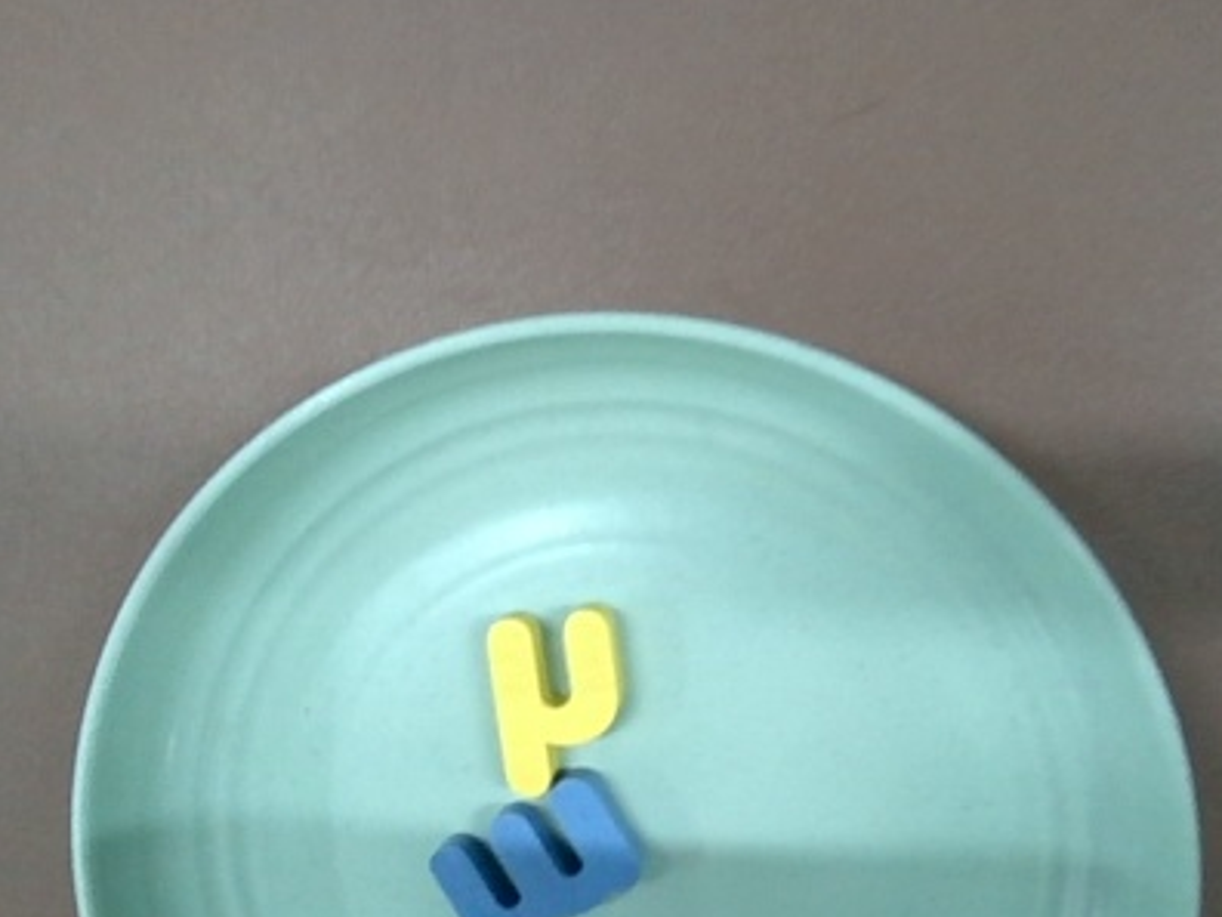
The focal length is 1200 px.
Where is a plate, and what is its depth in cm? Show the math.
Location: (948, 705)
Endpoints: (72, 832), (1198, 832)
Apparent span = 1198 - 72 = 1126 px
True span: about 19.8 cm
Depth = focal length * true span / apparent span = 1200 * 19.8 / 1126 = 21.1 cm
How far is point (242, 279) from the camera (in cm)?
22.5
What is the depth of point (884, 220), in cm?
21.2
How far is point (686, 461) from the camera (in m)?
0.21
